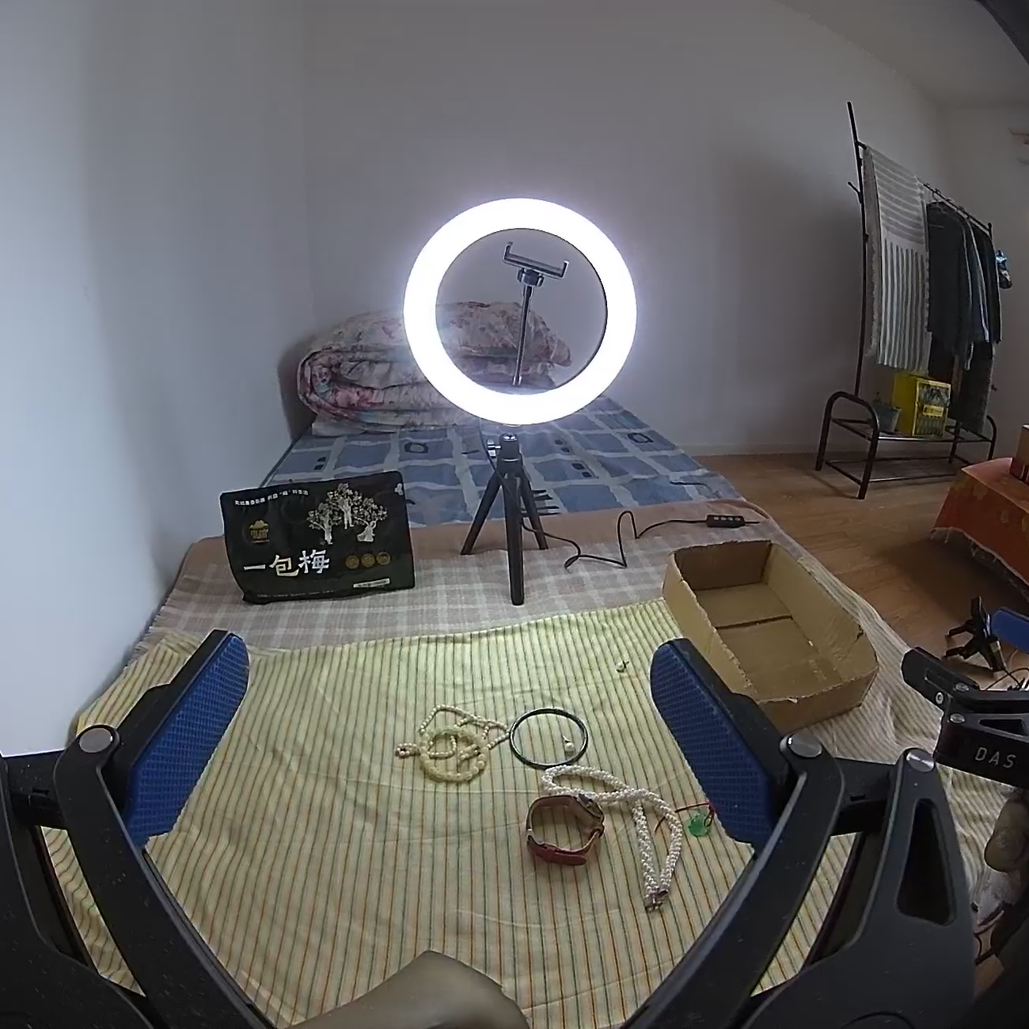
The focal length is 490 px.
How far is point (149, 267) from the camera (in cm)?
56.3
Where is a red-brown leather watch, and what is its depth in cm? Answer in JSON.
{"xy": [581, 809], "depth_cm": 30.7}
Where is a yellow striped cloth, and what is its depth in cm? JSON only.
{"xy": [313, 852], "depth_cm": 29.1}
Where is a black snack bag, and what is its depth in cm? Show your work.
Position in the image: (334, 537)
Edges: (311, 482), (323, 597)
Size in pixels = √((323 − 311)² + (597 − 482)²) = 116 px
Actual size ≈ 14.8 cm
Depth = focal length × actual size ÷ size in pixels = 490 × 14.8 ÷ 116 = 62.5 cm
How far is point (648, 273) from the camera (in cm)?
161.2
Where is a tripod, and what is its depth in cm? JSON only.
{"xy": [510, 480], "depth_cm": 59.7}
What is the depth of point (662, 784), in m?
0.325
